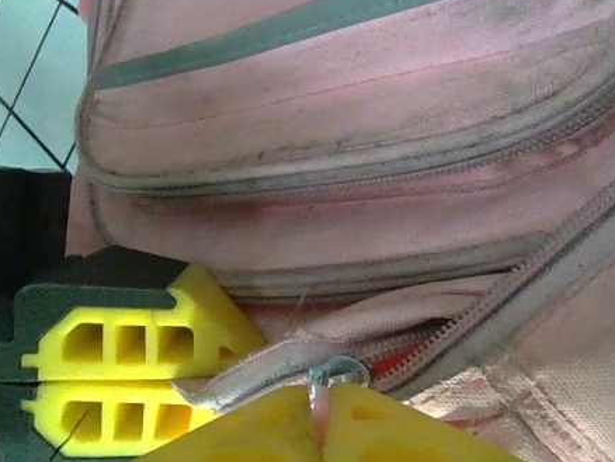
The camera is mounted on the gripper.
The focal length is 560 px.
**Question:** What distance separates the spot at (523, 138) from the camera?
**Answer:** 125 mm

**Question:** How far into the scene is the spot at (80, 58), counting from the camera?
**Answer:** 408 mm

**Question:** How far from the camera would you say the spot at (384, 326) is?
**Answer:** 119 mm

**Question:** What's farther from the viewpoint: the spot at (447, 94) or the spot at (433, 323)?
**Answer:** the spot at (447, 94)

